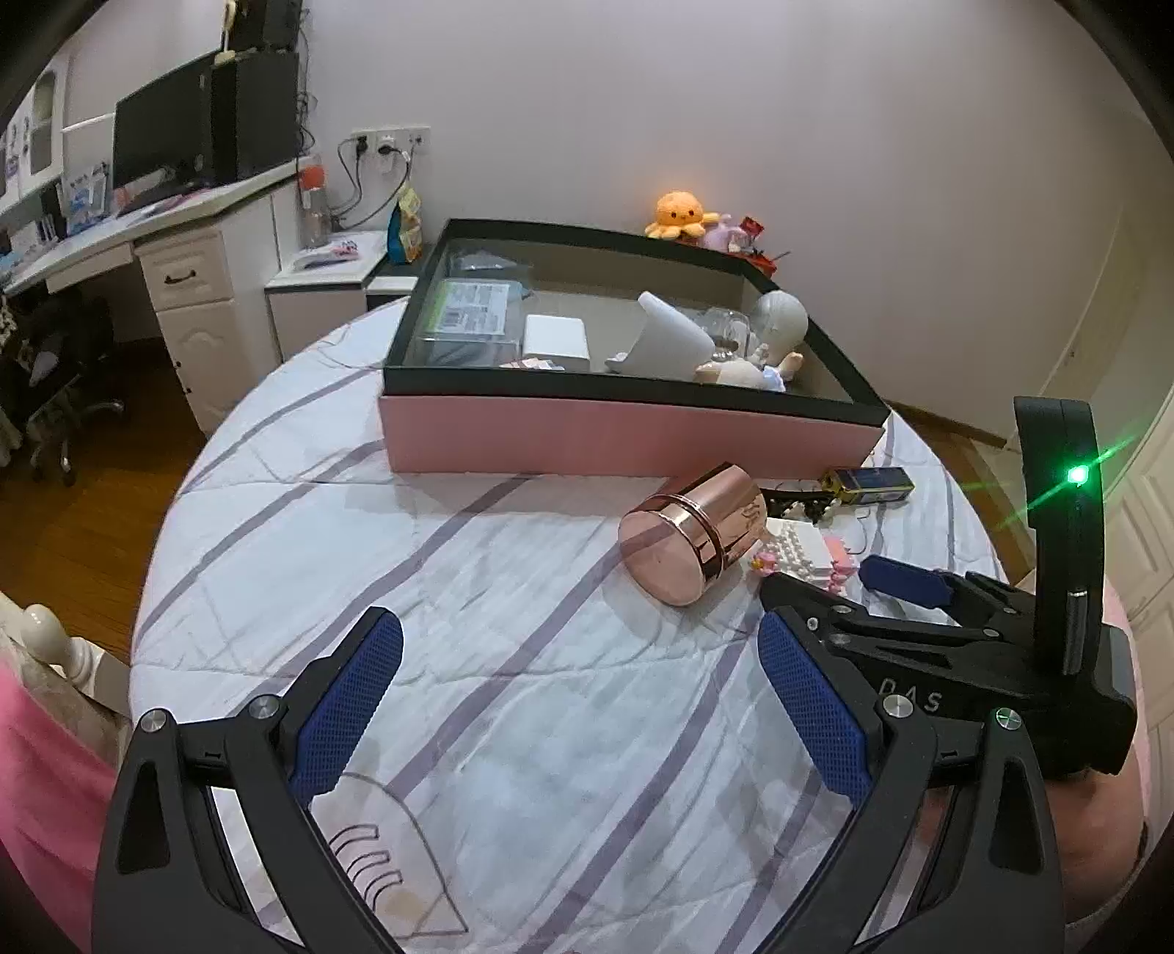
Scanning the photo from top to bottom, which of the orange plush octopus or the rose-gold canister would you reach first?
The orange plush octopus.
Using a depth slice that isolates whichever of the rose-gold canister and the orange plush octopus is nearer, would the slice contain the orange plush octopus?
No.
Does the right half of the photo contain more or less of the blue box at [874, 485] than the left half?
More.
